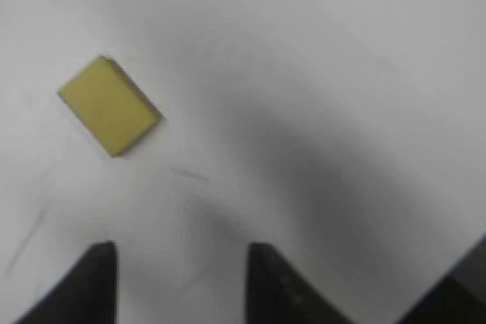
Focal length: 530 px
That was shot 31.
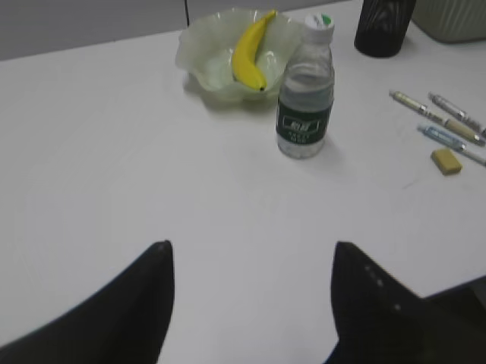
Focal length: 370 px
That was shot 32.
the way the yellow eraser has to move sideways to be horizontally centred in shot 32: left.
